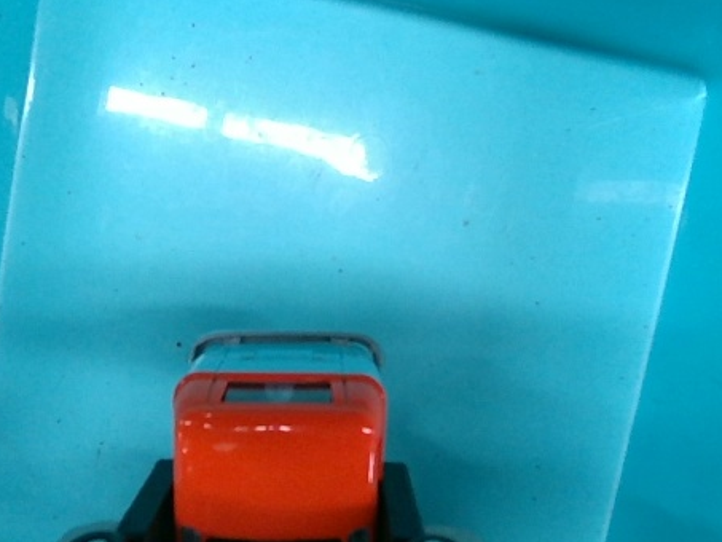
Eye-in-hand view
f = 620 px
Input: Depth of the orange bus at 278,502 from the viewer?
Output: roughly 12.8cm
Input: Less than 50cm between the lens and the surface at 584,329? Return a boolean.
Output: true
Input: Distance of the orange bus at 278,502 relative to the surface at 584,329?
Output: roughly 13.4cm
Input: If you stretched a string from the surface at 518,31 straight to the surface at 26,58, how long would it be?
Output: roughly 15.6cm
